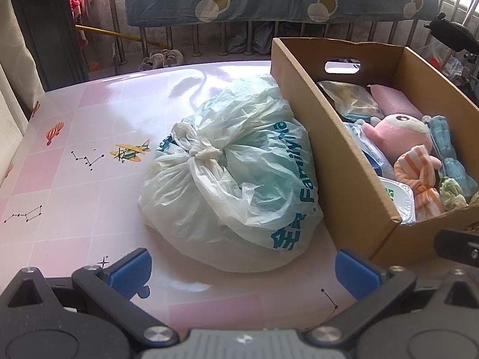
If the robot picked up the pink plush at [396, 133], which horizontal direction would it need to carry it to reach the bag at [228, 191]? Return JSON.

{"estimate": "left"}

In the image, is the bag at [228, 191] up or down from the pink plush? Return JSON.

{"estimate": "down"}

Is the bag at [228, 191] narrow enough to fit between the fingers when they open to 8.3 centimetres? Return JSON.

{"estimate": false}

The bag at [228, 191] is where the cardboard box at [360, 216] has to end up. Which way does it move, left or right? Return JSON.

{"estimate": "left"}

